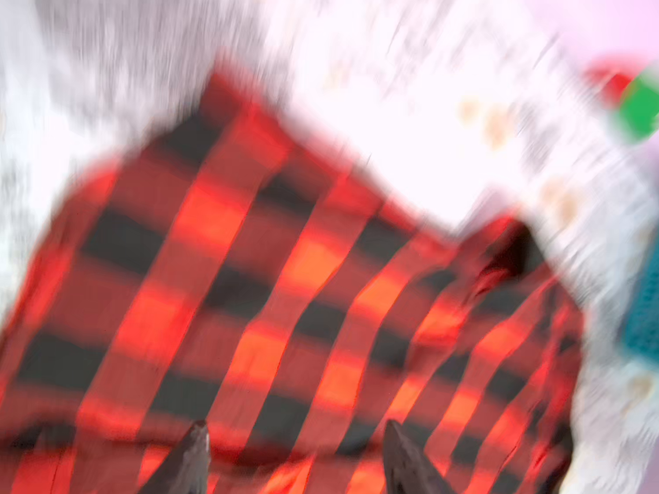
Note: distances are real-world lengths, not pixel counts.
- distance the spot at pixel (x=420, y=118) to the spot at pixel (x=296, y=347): 8.2 inches.
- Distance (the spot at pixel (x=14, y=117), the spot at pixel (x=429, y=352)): 13.7 inches.
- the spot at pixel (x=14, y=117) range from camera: 5.9 inches.
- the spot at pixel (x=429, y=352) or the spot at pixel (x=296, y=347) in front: The spot at pixel (x=296, y=347).
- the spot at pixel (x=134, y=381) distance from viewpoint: 7.2 inches.
